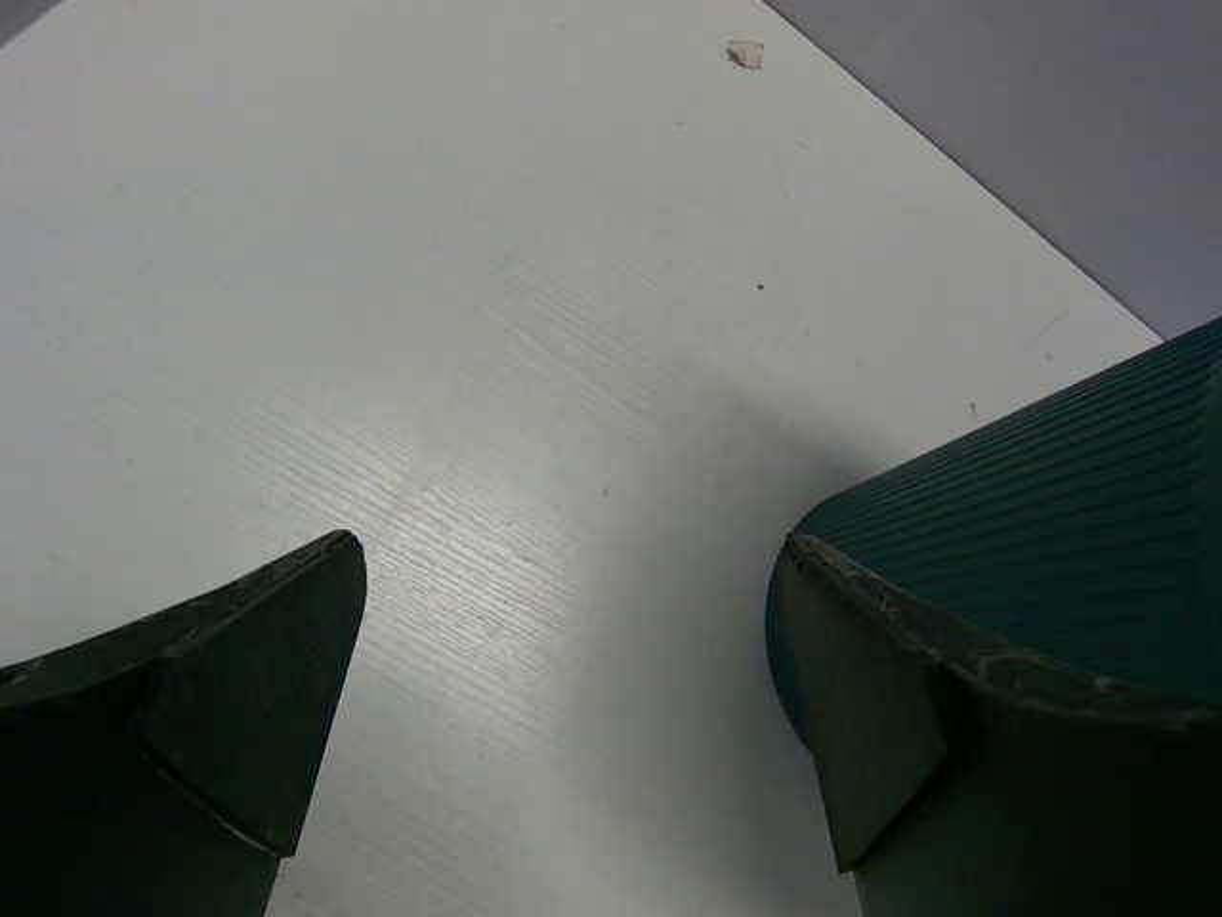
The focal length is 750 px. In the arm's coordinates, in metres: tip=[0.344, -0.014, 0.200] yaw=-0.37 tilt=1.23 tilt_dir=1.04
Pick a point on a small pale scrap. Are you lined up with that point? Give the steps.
Small pale scrap: at (745, 56)
Spot straight below the gripper: (407, 631)
Gap right in the image ≈ 0.177 m
Gap up in the image ≈ 0.362 m
Image right, in the arm's axes = (cos(yaw), sin(yaw)) = (cos(-0.37), sin(-0.37)) = (0.932, -0.362)
Image up, in the arm's axes = (-sin(yaw), cos(yaw)) = (0.362, 0.932)
Move = gap right × image right + gap up × image up = 0.177 × (0.932, -0.362) + 0.362 × (0.362, 0.932) = (0.296, 0.273) m
Target = tip + move = (0.344, -0.014) + (0.296, 0.273) = (0.640, 0.259) m
Length of the move = √(0.296² + 0.273²) = 0.403 m
Lined up (within 0.02 m)? 0.403 ≥ 0.02, so no
